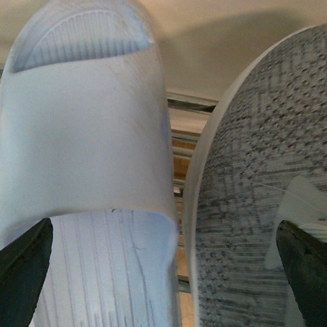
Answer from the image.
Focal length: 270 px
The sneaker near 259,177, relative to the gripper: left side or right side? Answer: right
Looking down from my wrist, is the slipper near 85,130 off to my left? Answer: yes
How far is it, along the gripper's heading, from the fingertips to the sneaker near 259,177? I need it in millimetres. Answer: about 17 mm
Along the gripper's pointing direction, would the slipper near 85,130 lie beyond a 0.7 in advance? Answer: yes
